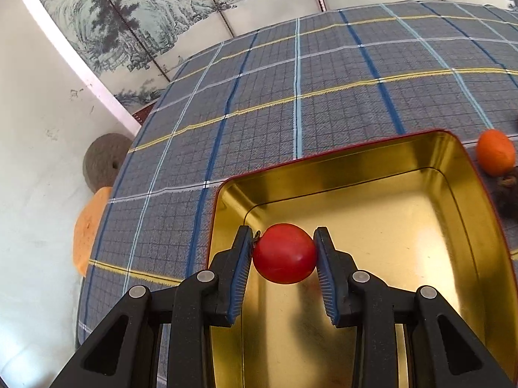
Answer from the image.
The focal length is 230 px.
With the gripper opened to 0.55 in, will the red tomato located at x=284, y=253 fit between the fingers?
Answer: No
